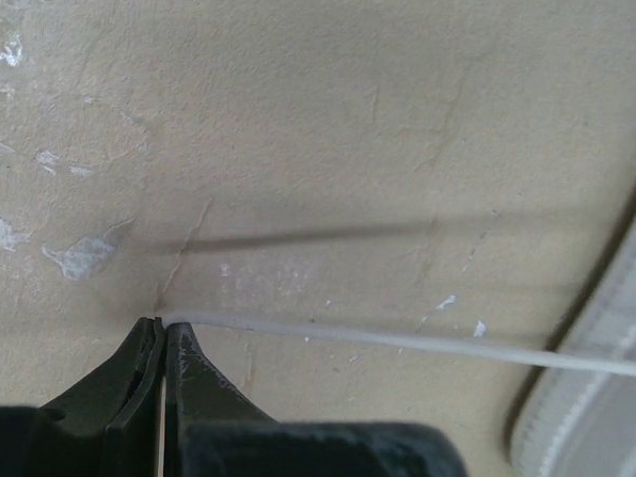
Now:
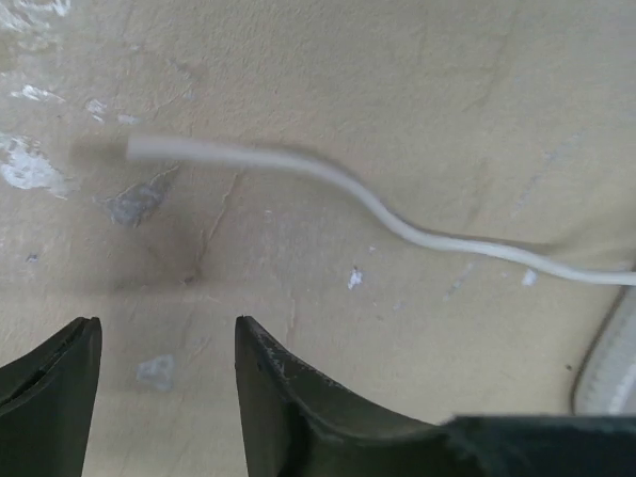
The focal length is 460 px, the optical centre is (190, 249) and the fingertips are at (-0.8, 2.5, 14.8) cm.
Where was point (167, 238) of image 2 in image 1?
[120, 291]
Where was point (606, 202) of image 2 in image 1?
[549, 259]
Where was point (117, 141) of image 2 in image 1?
[70, 193]
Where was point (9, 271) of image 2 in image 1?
out of view
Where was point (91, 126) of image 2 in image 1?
[42, 177]
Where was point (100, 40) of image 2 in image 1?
[53, 91]
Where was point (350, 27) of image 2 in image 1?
[306, 87]
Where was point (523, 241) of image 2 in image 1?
[475, 294]
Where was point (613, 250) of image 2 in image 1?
[556, 304]
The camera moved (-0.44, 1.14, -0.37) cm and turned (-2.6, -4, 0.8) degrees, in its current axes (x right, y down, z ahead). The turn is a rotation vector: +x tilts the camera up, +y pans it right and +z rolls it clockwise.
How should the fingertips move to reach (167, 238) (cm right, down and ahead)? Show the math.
Same point in image 1: (120, 291)
Lens distortion: small
Without the rotation = (120, 291) rotated by (2.6, 4, -0.8) degrees = (153, 271)
Disparity in y = 271 - 238 = 33 px
Pixels from centre = 271 - 249 = 22 px
Depth = (focal length * move down - pixels from centre * move ahead) / disparity = (460 * 1.14 - 22 * (-0.37)) / 33 = (524.4 - (-8.14)) / 33 = 532.54 / 33 = 16.1 cm
Right of the camera = (x - centre x) * depth / focal length = (167 - 190) * 16.1 / 460 = -0.8 cm
Down from the camera = (y - centre y) * depth / focal length = (238 - 249) * 16.1 / 460 = -0.4 cm
From the fingertips = (right, down, depth) - fingertips = (-0.8, -0.4, 16.1) - (-0.8, 2.5, 14.8) = (0.0, -2.9, 1.3) cm
Between the fingers? no
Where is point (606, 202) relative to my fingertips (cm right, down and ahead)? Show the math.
Same point in image 1: (549, 259)
Lens distortion: small
Without the rotation = (549, 259) rotated by (2.6, 4, -0.8) degrees = (604, 233)
Disparity in y = 233 - 202 = 31 px
Pixels from centre = 233 - 249 = -16 px
Depth = (focal length * move down - pixels from centre * move ahead) / disparity = (460 * 1.14 - (-16) * (-0.37)) / 31 = (524.4 - 5.92) / 31 = 518.48 / 31 = 16.7 cm
Right of the camera ~ 15.3 cm
Down from the camera ~ -1.7 cm
From the fingertips = (right, down, depth) - fingertips = (15.3, -1.7, 16.7) - (-0.8, 2.5, 14.8) = (16.1, -4.2, 1.9) cm
Between the fingers? no
